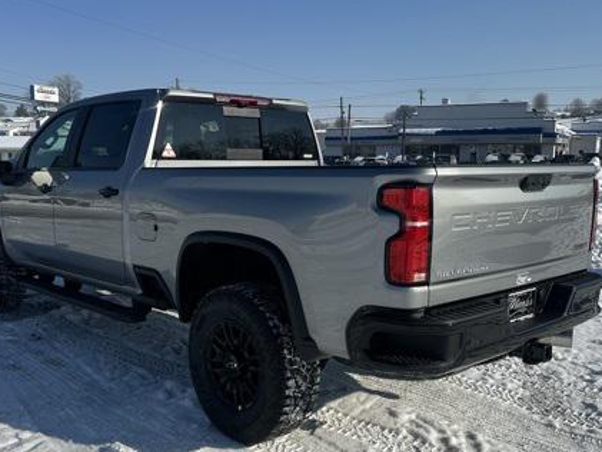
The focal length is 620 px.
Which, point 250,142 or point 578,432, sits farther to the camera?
point 250,142

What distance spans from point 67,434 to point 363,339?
1897 millimetres

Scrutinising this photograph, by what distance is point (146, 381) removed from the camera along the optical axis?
437cm

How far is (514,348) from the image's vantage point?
11.0 feet

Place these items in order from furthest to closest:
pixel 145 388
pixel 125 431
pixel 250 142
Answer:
1. pixel 250 142
2. pixel 145 388
3. pixel 125 431

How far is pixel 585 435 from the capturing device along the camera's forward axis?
12.4 feet

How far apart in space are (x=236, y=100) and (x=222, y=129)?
275 mm

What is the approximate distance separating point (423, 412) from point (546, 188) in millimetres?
1595

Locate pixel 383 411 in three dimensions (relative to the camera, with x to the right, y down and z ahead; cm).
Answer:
(53, 120, 405)

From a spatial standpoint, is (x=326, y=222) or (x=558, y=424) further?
(x=558, y=424)

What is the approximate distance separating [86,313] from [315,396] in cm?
346

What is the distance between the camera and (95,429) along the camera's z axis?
11.8 feet

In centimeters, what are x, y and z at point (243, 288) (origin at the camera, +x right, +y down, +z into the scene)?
(-33, 36, 355)

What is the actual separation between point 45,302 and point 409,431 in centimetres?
448

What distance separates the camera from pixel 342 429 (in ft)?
12.3

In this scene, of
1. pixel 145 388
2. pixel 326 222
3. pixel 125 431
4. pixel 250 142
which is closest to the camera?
pixel 326 222

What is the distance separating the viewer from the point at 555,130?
2315 inches

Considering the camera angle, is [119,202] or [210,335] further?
[119,202]

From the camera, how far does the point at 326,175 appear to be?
121 inches

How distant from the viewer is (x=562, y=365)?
4950 millimetres

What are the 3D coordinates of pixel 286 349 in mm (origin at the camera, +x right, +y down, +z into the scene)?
(-79, 666, 3344)

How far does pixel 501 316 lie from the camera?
3.18 metres

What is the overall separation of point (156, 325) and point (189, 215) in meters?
2.25
